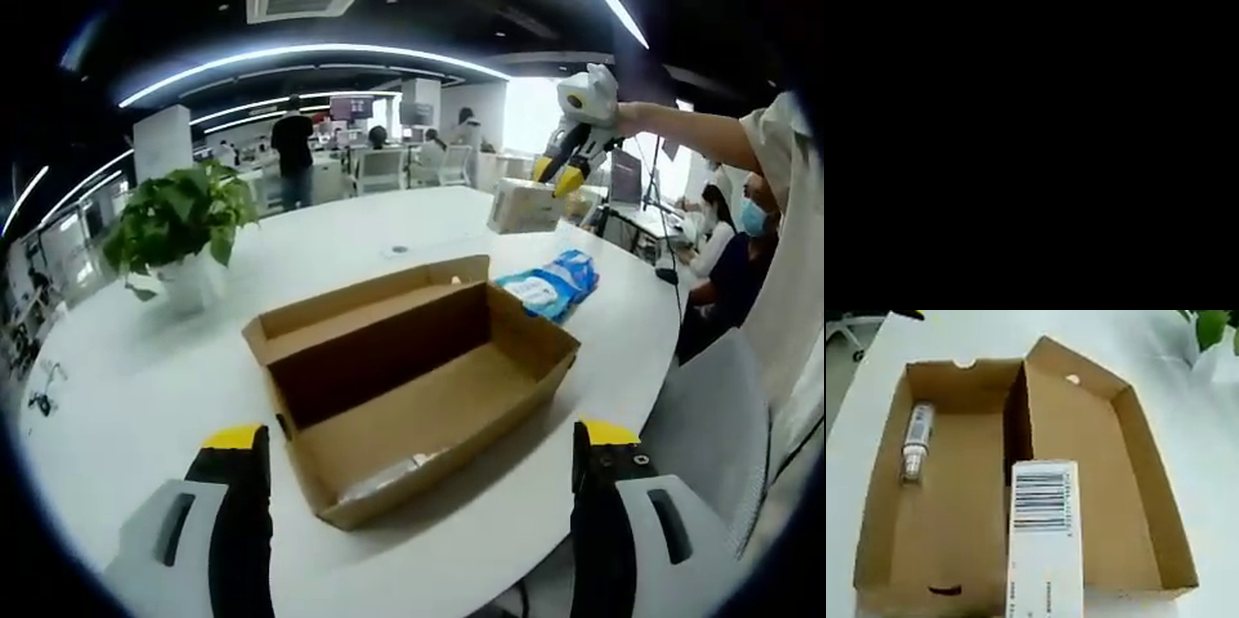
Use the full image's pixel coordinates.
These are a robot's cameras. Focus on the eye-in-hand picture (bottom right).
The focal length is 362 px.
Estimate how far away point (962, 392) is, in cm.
46.1
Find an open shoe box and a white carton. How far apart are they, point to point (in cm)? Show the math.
Open shoe box: pixel (1001, 478), depth ≈ 42.8 cm
White carton: pixel (1044, 589), depth ≈ 12.5 cm
Gap across the image ≈ 6.6 cm
Depth gap = 42.8 - 12.5 = 30.3 cm
Distance = sqrt(gap across the image^2 + depth gap^2) = sqrt(6.6^2 + 30.3^2) = 31.0 cm
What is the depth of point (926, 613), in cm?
30.4
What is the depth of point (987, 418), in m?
0.49
